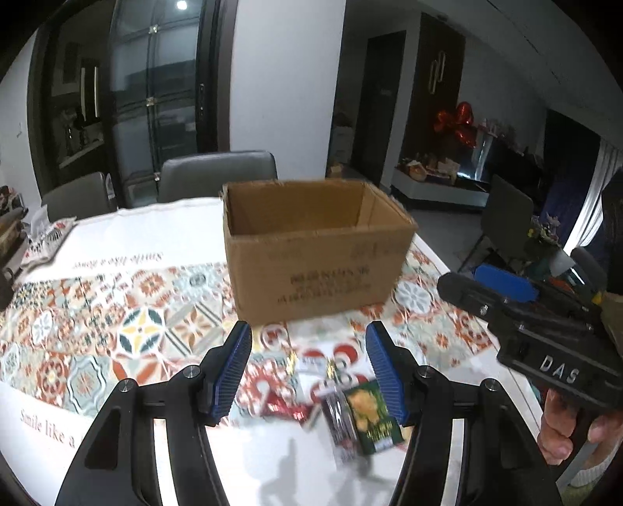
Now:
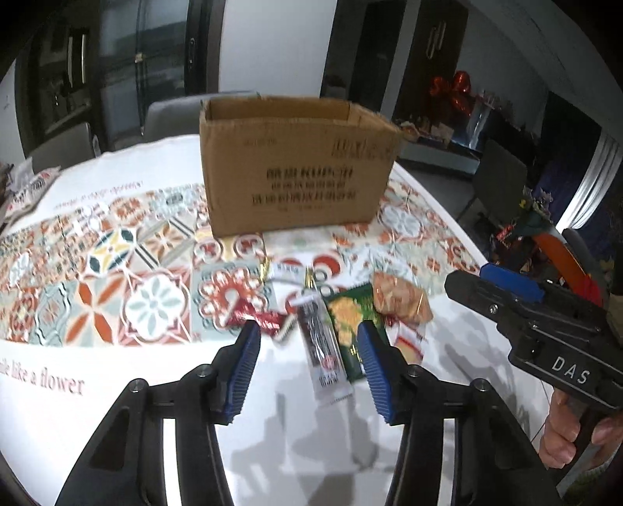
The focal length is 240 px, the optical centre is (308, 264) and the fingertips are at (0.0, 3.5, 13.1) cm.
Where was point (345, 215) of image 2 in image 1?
[361, 301]
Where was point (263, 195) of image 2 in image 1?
[287, 295]
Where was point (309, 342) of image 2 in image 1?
[332, 428]
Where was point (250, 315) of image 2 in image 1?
[282, 408]
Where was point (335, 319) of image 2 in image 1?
[354, 410]
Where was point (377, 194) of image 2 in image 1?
[392, 281]
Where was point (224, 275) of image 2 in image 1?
[255, 367]
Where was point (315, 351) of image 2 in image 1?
[337, 434]
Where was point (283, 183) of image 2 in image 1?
[306, 285]
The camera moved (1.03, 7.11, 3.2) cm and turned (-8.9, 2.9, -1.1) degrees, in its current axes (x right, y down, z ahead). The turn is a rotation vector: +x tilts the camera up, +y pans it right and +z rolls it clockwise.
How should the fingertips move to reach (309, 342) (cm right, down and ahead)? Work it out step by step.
Same point in image 1: (332, 428)
Lens distortion: too large to triangulate
Estimated depth ≈ 21.0 cm
Right of the camera ≈ 0.1 cm
Down from the camera ≈ 7.0 cm
Offset = (right, down, depth) - fingertips = (0.1, 7.0, 21.0) - (0.0, 3.5, 13.1) = (0.1, 3.5, 7.9) cm
Is that point where the fingertips would close? no
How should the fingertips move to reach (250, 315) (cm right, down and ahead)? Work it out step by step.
Same point in image 1: (282, 408)
Lens distortion: too large to triangulate
Estimated depth ≈ 21.1 cm
Right of the camera ≈ -5.3 cm
Down from the camera ≈ 4.7 cm
Offset = (right, down, depth) - fingertips = (-5.3, 4.7, 21.1) - (0.0, 3.5, 13.1) = (-5.3, 1.2, 8.0) cm
Is that point where the fingertips would close? no
